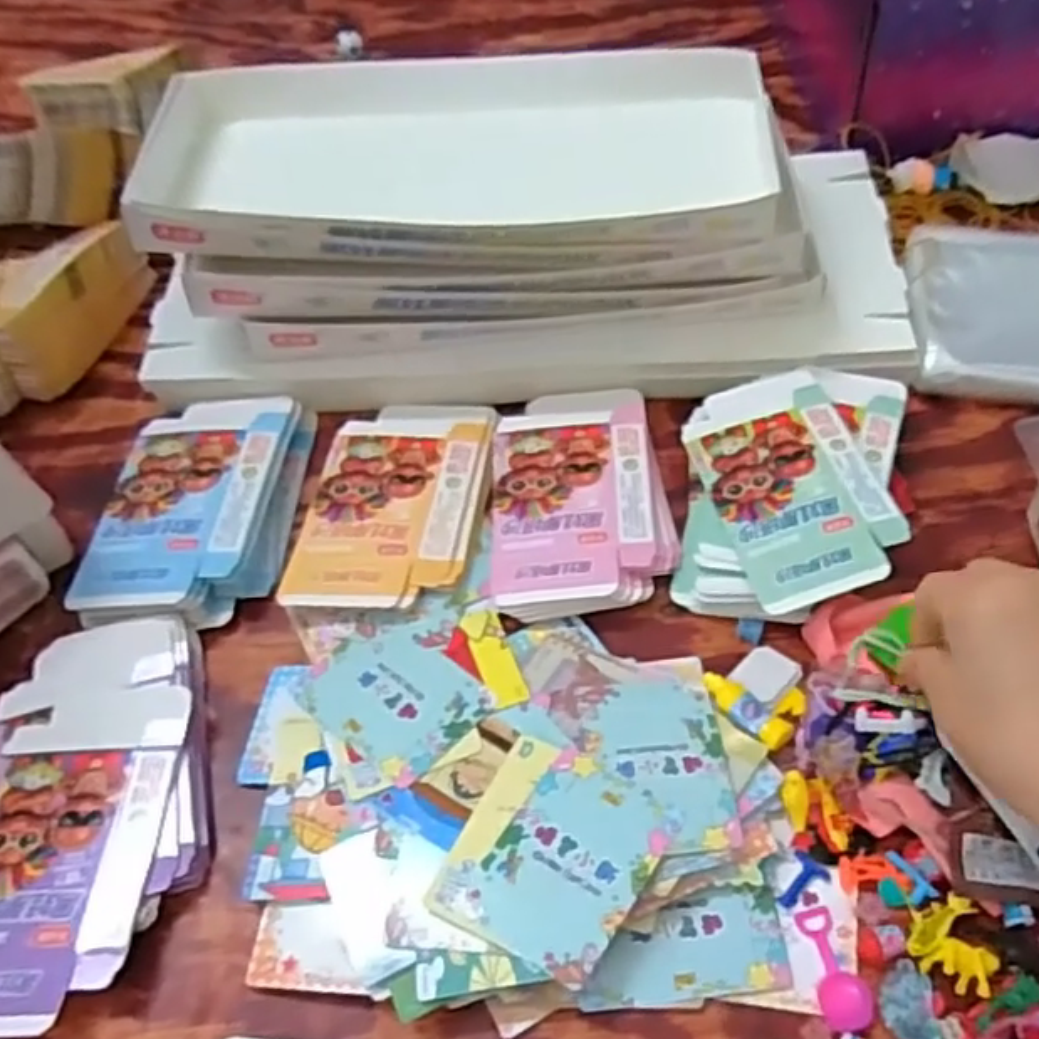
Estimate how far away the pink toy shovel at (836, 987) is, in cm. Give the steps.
Endpoints: (813, 912), (846, 1034)
Real size ≈ 5.2 cm
Size in the image = √((846 − 813)² + (1034 − 912)²) = 126 px
Focal length ≈ 980 px
Depth = focal length × real size / size in the image = 980 × 5.2 / 126 = 40.4 cm
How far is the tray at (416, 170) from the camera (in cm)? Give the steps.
Endpoints: (128, 179), (786, 149)
Real size ≈ 37.3 cm
Size in the image = √((786 − 128)² + (179 − 149)²) = 659 px
Depth = focal length × real size / size in the image = 980 × 37.3 / 659 = 55.5 cm
